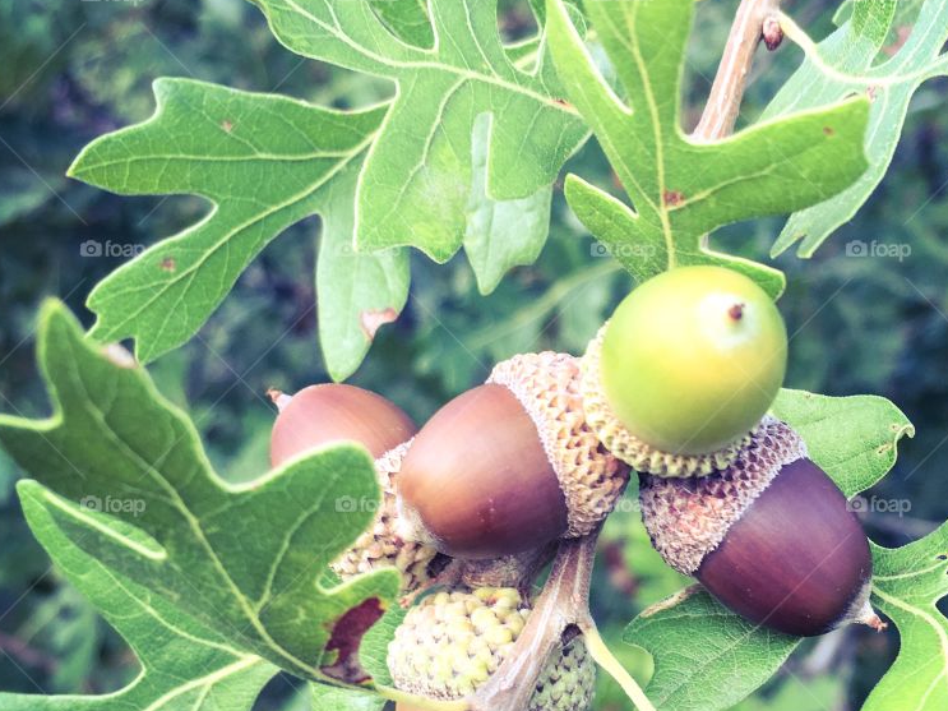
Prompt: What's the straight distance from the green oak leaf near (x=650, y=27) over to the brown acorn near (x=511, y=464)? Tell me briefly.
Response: Approximately 41 mm.

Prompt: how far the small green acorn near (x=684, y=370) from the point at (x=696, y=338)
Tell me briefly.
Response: About 3 mm, straight-line.

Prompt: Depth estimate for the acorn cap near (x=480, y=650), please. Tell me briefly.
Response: The camera is 149 mm from the acorn cap near (x=480, y=650).

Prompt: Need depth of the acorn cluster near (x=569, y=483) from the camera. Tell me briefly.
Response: It's 150 mm away.

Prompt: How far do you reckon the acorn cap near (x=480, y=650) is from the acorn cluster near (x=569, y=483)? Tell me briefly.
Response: Around 17 mm, point to point.

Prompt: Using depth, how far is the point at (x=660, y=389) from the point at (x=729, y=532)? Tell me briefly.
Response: Looks like 18 mm.

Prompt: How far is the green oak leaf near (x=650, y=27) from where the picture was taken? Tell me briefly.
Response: About 129 mm from the camera.

